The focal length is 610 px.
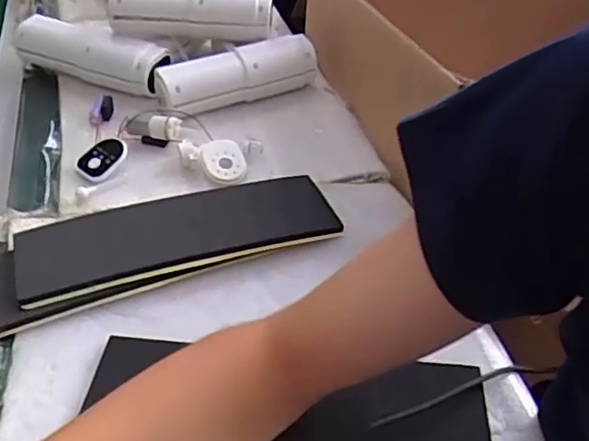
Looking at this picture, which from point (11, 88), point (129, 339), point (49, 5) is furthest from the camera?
point (49, 5)

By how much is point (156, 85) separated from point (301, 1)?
0.401 metres

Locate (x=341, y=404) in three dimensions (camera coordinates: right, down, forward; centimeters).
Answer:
(3.3, 13.2, 43.8)

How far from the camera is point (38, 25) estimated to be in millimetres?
844

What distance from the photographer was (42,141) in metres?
0.722

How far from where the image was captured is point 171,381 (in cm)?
37.8

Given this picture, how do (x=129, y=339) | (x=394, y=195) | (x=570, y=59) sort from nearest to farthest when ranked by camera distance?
(x=570, y=59) < (x=129, y=339) < (x=394, y=195)

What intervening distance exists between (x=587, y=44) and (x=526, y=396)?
309mm

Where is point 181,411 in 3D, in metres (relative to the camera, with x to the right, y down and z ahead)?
(-0.070, 0.119, 0.378)

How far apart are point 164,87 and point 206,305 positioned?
0.333 metres

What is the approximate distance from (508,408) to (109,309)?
0.337m

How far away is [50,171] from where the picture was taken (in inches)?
27.09

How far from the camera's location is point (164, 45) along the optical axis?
2.800ft

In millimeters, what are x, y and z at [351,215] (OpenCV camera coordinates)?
(58, -5, 622)

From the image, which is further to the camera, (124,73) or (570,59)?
(124,73)

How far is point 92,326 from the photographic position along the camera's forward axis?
0.510 metres

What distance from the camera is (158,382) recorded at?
376 mm

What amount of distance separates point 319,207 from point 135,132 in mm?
268

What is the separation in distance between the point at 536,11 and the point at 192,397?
106.7cm

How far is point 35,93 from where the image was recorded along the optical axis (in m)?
0.807

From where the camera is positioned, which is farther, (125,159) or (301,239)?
(125,159)

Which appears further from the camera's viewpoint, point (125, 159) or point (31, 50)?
point (31, 50)

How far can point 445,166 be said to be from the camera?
0.312 m
